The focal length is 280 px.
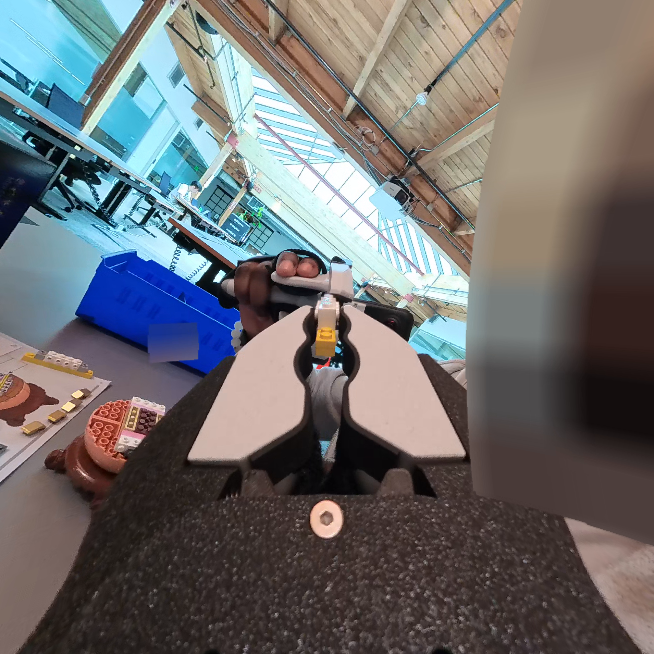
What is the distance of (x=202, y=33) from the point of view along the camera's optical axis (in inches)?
161.22

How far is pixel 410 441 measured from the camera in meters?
0.066

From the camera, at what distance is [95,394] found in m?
0.329

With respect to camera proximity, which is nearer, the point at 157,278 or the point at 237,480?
the point at 237,480

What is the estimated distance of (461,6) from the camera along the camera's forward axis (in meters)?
2.190

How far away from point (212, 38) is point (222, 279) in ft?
18.883

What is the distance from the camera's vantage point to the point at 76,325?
1.371 ft

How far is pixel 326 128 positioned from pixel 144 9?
2.437 metres

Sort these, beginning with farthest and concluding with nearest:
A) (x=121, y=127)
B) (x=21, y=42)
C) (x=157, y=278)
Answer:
(x=121, y=127)
(x=21, y=42)
(x=157, y=278)

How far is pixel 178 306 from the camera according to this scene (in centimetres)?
46.0

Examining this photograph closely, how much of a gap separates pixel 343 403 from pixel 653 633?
246 millimetres

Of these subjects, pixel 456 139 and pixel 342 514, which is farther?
pixel 456 139

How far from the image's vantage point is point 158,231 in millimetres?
4815

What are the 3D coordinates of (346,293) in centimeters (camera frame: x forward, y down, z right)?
(16.0, -1.9, 1.1)

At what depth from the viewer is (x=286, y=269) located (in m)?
0.195

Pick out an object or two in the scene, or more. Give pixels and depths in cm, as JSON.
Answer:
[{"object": "table", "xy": [51, 283], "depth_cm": 46.9}, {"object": "yellow brick", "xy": [325, 341], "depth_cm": 12.3}]

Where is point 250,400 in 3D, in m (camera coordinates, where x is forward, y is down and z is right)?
(0.078, 0.021, -0.022)

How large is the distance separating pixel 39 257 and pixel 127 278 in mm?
254
